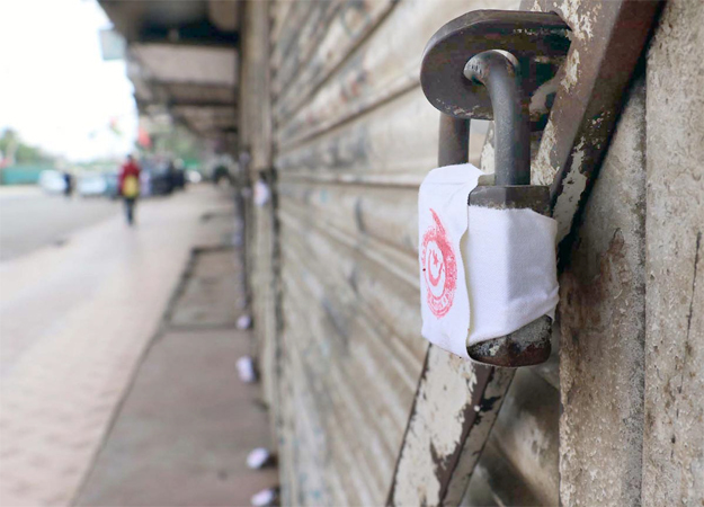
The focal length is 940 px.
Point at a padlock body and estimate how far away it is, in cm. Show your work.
Position in the image: (537, 329)
Opposite edges: (515, 185), (517, 365)
Size in pixels = sqrt((517 - 515)**2 + (365 - 185)**2) = 180 px
Actual size ~ 5.6 cm
Depth = focal length * actual size / size in pixels = 940 * 5.6 / 180 = 29.2 cm
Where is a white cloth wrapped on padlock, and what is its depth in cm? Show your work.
Position in the image: (479, 263)
Opposite edges: (449, 166), (501, 335)
Size in pixels = sqrt((501 - 449)**2 + (335 - 166)**2) = 177 px
Actual size ~ 5.6 cm
Depth = focal length * actual size / size in pixels = 940 * 5.6 / 177 = 29.7 cm
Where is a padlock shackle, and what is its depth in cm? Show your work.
Position in the image: (505, 115)
Opposite edges: (491, 51), (520, 184)
Size in pixels = sqrt((520 - 491)**2 + (184 - 51)**2) = 136 px
Actual size ~ 4.2 cm
Depth = focal length * actual size / size in pixels = 940 * 4.2 / 136 = 29.0 cm
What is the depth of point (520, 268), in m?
0.285
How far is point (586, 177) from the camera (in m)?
0.305
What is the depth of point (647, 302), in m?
0.283
